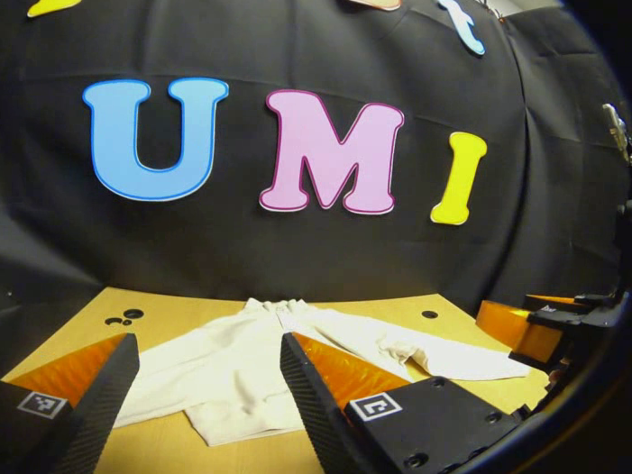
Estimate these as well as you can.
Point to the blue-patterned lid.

There isn't a blue-patterned lid in this view.

Find the depth of the surface at (306,360). Tell me briefly.

Maybe 0.129m.

